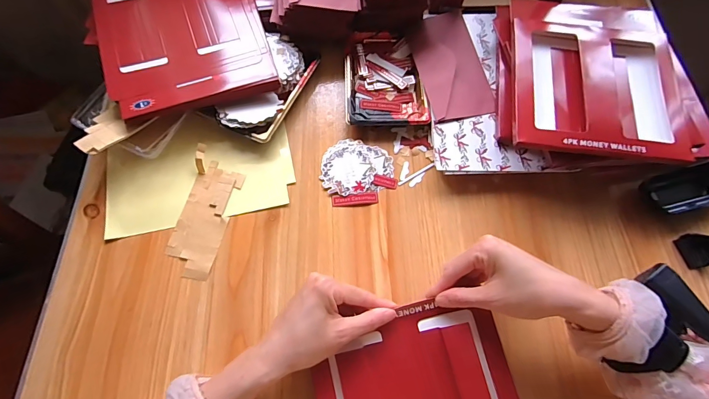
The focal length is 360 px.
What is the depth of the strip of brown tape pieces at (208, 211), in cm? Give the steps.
Edges: (218, 163), (183, 276)
Physical size ~ 14.6 cm
Size in the image = sqrt((218 - 183)**2 + (276 - 163)**2) = 118 px
Distance = focal length * physical size / size in the image = 360 * 14.6 / 118 = 44.5 cm
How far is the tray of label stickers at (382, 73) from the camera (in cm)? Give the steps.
Edges: (387, 32), (387, 125)
Physical size ~ 13.3 cm
Size in the image = 125 - 32 = 93 px
Distance = focal length * physical size / size in the image = 360 * 13.3 / 93 = 51.5 cm
